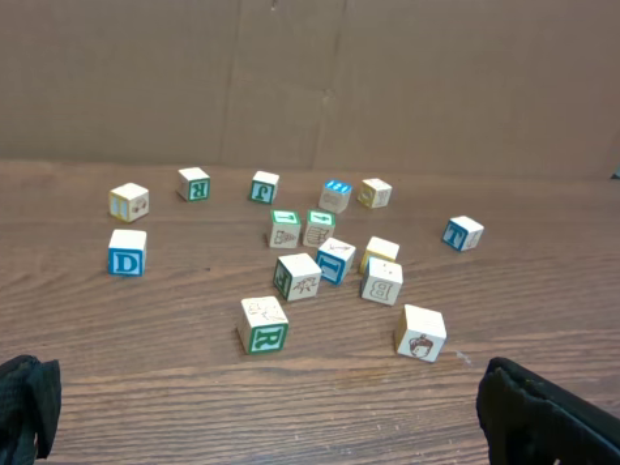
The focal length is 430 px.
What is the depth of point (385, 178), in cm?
68.6
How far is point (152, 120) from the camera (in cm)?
58.8
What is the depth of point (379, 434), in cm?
28.0
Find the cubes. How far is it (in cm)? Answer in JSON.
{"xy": [298, 274], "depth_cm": 37.2}
